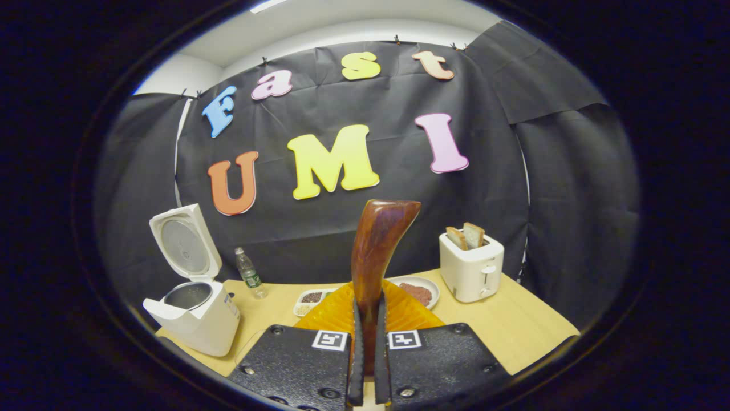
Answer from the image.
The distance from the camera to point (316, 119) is 692 millimeters.
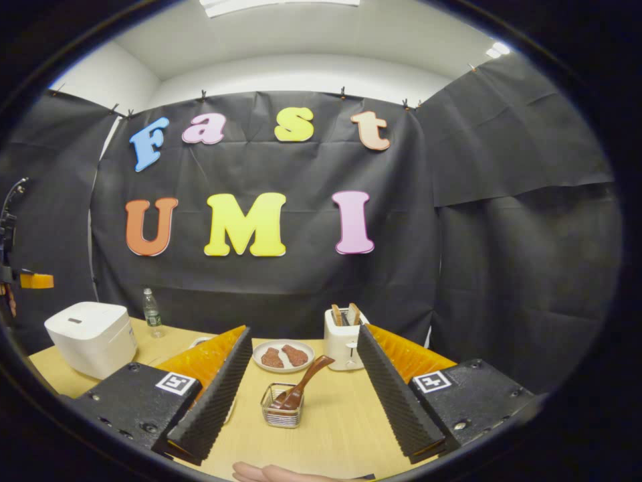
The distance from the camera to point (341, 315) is 680 millimeters.
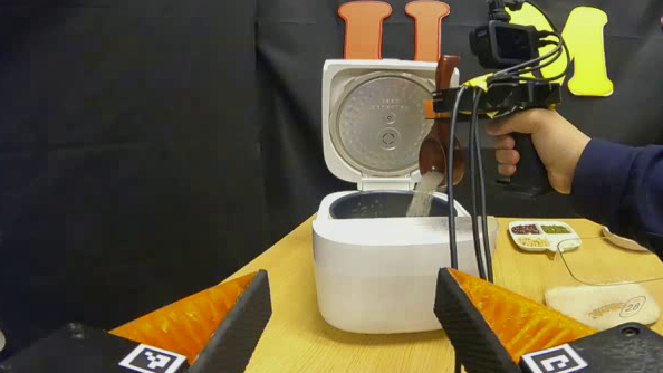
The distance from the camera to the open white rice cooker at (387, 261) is 382 millimeters.
